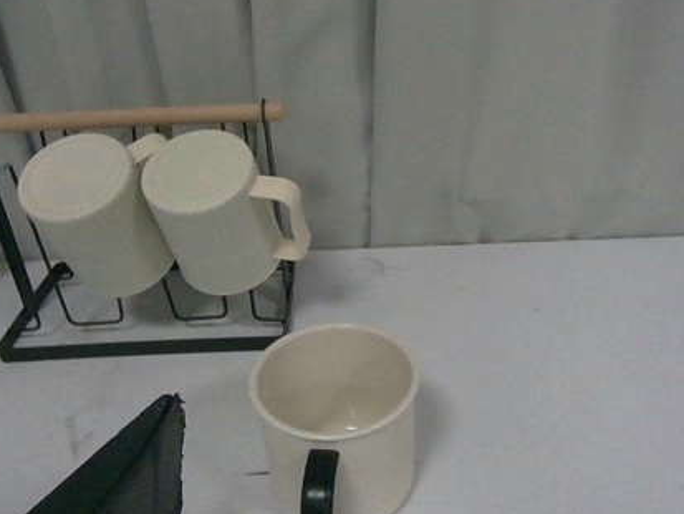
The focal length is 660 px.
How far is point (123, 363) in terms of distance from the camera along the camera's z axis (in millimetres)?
513

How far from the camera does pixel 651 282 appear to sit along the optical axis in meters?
0.57

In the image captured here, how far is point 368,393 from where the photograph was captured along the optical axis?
1.403ft

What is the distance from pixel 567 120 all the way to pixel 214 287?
31.9 centimetres

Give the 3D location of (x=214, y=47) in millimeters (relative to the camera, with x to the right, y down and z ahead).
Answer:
(-98, -161, 509)

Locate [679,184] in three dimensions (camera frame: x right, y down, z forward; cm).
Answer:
(30.8, -6.6, 58.5)

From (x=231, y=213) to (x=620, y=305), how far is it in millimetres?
332

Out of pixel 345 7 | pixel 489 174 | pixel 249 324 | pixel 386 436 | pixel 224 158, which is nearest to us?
pixel 386 436

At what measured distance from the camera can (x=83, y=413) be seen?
47.0 cm

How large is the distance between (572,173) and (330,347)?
0.30m

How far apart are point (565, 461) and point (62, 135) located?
1.407 ft

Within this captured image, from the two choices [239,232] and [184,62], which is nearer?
[239,232]

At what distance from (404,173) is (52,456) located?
34.8cm

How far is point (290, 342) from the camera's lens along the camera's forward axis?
39.7cm

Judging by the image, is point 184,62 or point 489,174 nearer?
point 184,62

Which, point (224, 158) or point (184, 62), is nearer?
point (224, 158)

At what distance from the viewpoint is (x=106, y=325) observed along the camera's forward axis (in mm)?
545

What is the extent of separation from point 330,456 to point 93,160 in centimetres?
25.3

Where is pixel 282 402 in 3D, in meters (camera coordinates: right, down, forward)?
(-0.036, 0.088, 0.405)

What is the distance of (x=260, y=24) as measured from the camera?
0.49 meters

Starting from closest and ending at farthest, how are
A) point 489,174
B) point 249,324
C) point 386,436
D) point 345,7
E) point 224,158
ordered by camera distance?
point 386,436
point 224,158
point 345,7
point 249,324
point 489,174

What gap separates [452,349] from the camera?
1.662ft

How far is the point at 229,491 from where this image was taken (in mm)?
406
